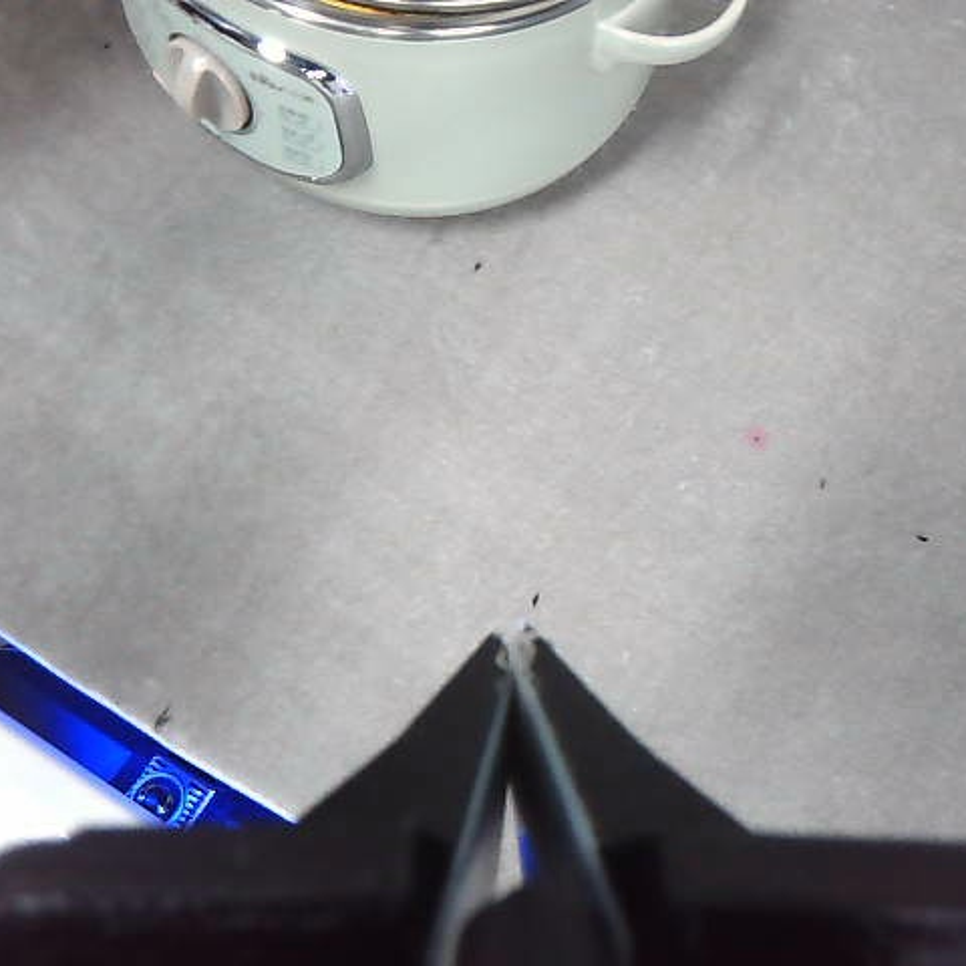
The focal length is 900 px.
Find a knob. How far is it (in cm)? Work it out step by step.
Position in the image: (196, 75)
Opposite edges: (183, 108), (224, 67)
Size in pixels = √((224 - 183)² + (108 - 67)²) = 58 px
Actual size ≈ 2.4 cm
Distance = focal length × actual size / size in pixels = 900 × 2.4 / 58 = 37.2 cm
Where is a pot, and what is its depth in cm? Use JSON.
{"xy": [393, 105], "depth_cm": 34.7}
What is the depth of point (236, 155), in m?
0.45
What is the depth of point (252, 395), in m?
0.42
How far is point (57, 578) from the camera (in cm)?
38.7
